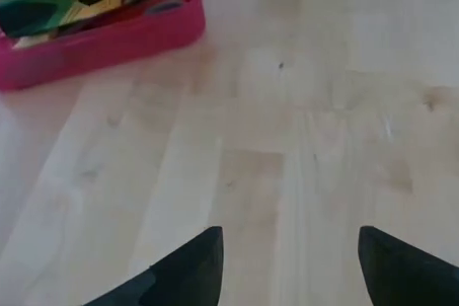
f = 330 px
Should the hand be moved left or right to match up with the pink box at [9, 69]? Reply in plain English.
To center on the pink box, the arm must translate left.
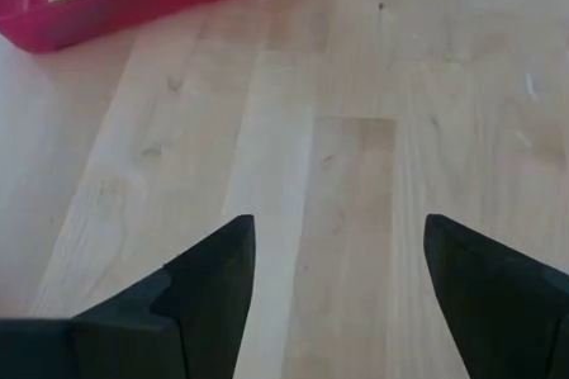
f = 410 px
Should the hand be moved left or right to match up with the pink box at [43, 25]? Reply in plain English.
To center on the pink box, the arm must translate left.
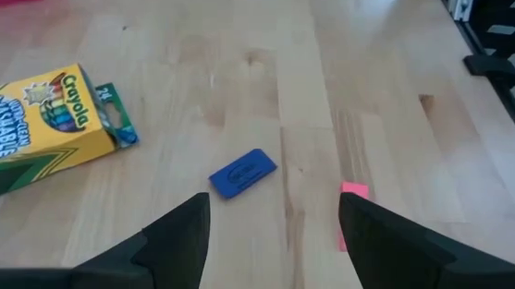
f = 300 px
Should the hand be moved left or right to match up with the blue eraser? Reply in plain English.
To center on the blue eraser, the arm must translate left.
